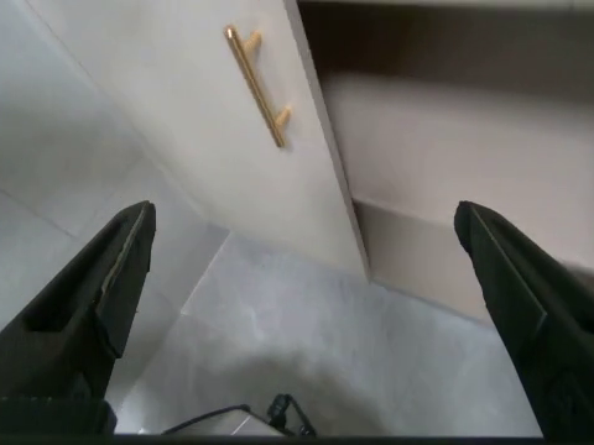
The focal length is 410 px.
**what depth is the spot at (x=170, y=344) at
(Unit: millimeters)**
1053

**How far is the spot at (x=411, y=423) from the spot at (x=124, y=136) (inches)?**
29.7

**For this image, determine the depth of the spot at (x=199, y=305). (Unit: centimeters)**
106.6

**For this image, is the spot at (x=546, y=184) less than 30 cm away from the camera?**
No

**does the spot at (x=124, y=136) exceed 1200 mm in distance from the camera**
No

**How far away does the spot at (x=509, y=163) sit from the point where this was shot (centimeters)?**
53.4

